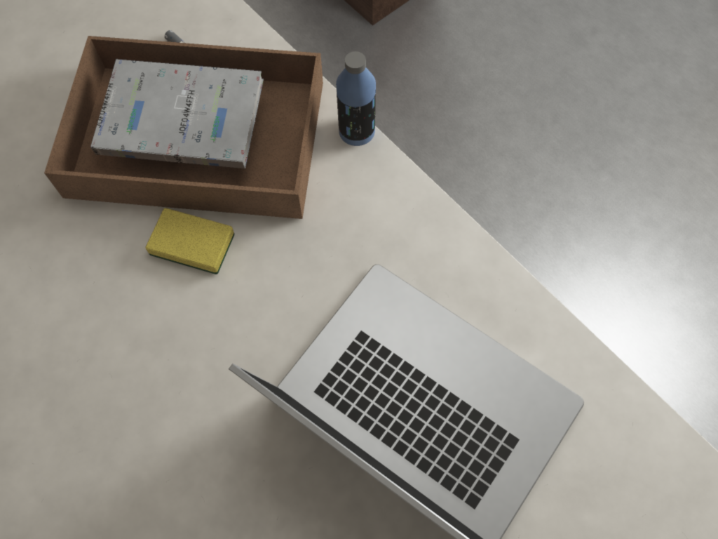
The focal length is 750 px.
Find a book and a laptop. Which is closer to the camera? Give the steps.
Book: pixel (179, 114), depth ≈ 115.3 cm
Laptop: pixel (427, 406), depth ≈ 102.2 cm
Compare the depths: 102.2 < 115.3
Closer to the camera: laptop
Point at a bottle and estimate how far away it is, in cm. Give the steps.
Position in the image: (356, 101)
Edge pixels: (336, 98), (375, 98)
Span in pixels = 375 - 336 = 39 px
Actual span ≈ 5.7 cm
Depth = focal length * actual span / span in pixels = 750 * 5.7 / 39 = 109.6 cm
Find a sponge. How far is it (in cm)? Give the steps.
Position in the image: (190, 241)
Edge pixels: (153, 230), (226, 251)
Span in pixels = sqrt((226 - 153)^2 + (251 - 230)^2) = 76 px
Actual span ≈ 11.6 cm
Depth = focal length * actual span / span in pixels = 750 * 11.6 / 76 = 114.5 cm
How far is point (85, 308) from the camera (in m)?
1.100
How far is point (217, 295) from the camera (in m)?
1.107
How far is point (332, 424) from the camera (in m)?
1.014
